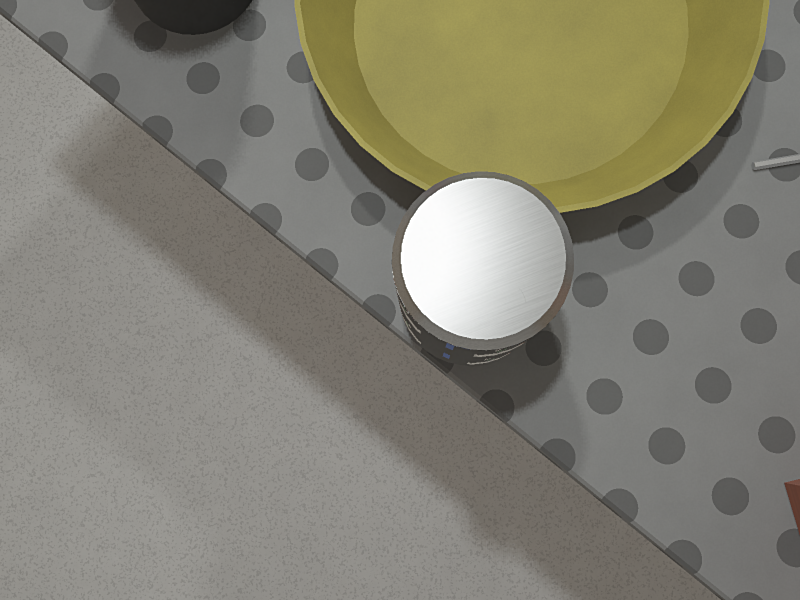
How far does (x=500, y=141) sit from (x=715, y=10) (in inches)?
5.22

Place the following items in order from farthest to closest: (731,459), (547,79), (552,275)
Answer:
(547,79) > (731,459) > (552,275)

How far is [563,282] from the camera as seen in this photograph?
0.321 meters

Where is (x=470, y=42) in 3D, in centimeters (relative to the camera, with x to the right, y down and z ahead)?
(3.9, -14.3, 44.8)

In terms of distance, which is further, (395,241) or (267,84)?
(267,84)

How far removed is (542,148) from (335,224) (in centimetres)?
12.0

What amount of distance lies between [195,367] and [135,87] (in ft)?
2.824

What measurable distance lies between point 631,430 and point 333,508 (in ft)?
2.877

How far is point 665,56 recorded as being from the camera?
44.3cm

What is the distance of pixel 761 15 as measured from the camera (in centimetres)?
40.2

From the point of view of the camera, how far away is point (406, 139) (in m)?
0.441

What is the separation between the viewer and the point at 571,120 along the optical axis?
1.442 ft

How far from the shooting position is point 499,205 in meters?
0.326

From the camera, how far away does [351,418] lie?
1.248m

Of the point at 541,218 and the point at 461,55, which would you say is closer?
the point at 541,218

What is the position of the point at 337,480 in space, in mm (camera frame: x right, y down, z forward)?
(-96, 277, 1235)

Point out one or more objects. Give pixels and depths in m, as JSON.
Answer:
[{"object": "can", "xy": [480, 266], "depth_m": 0.322}]

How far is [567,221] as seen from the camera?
1.430 ft
